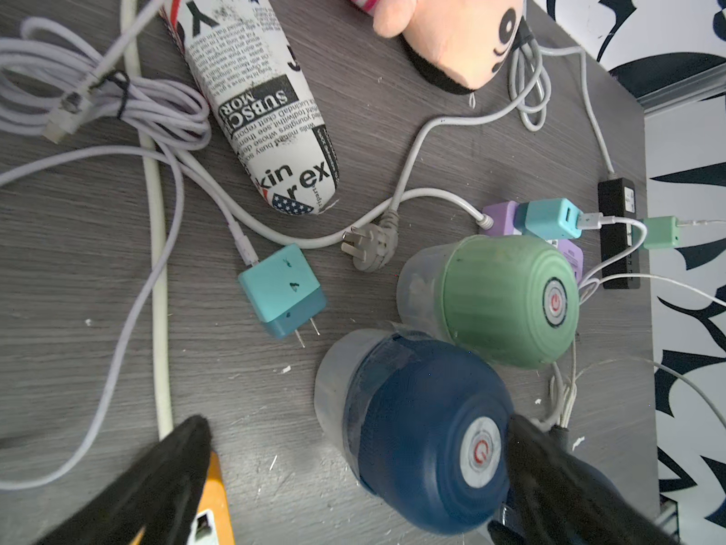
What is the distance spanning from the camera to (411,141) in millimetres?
285

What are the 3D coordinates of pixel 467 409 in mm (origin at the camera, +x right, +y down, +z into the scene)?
(46, 57, 141)

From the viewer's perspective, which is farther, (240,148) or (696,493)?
(696,493)

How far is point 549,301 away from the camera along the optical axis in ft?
0.621

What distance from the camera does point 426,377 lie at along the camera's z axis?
5.85 inches

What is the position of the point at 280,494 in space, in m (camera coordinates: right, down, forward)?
(-0.056, 0.140, 0.208)

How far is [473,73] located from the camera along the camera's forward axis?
0.248 metres

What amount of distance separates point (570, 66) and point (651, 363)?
1.654ft

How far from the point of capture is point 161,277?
17.1 cm

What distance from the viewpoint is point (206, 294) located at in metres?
0.186

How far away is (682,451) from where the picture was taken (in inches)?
23.35

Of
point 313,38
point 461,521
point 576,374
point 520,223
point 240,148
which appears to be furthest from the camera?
point 576,374

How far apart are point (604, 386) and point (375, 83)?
51.0cm

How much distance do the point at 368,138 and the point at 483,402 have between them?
20.5 cm

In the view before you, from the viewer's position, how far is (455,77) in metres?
0.250

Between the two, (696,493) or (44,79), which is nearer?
(44,79)

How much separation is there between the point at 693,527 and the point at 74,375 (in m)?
0.921

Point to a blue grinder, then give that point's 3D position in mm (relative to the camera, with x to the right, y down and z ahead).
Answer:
[424, 434], at (27, 65, 135)
